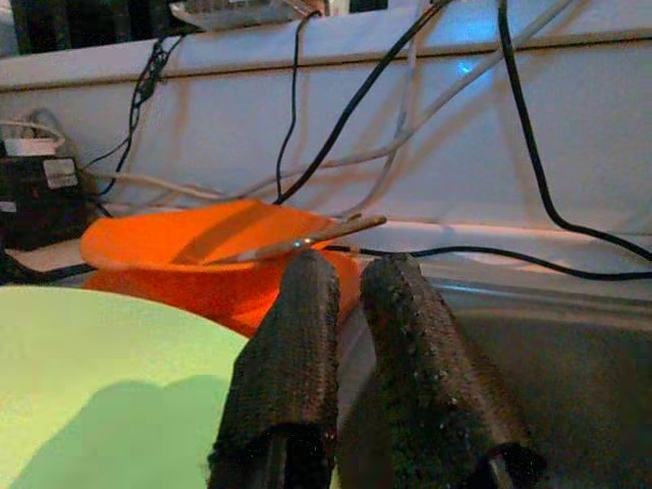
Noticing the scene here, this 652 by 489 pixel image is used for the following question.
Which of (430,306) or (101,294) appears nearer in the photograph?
(430,306)

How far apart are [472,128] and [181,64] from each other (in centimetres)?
31.9

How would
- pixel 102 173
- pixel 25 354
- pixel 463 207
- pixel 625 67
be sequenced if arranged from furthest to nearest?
pixel 102 173, pixel 463 207, pixel 625 67, pixel 25 354

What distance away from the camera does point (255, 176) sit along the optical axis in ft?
1.48

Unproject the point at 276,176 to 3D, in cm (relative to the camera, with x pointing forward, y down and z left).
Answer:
(43.5, -6.4, 5.4)

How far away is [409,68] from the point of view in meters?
0.35

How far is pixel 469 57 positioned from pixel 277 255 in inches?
9.74

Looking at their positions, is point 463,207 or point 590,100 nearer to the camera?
point 590,100

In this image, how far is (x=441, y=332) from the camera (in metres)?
0.07

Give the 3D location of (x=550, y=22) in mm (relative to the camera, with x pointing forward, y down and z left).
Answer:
(314, -165, -173)

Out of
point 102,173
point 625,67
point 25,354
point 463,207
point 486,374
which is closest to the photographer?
point 486,374

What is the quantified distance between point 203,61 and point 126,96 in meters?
0.13

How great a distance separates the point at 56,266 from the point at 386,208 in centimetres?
34.2

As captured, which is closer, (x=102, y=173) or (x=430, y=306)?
(x=430, y=306)

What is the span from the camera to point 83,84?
0.53 meters

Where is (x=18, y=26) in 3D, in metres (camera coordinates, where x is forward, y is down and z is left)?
(0.552, -0.285, 0.421)

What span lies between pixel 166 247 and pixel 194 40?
23.5 centimetres

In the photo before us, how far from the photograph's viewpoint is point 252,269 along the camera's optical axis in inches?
9.82

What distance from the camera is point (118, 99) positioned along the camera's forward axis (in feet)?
1.66

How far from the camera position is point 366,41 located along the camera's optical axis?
0.37 meters

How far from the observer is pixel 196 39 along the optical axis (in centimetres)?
43.3

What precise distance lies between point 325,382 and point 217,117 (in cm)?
43.7

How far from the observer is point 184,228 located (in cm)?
36.8
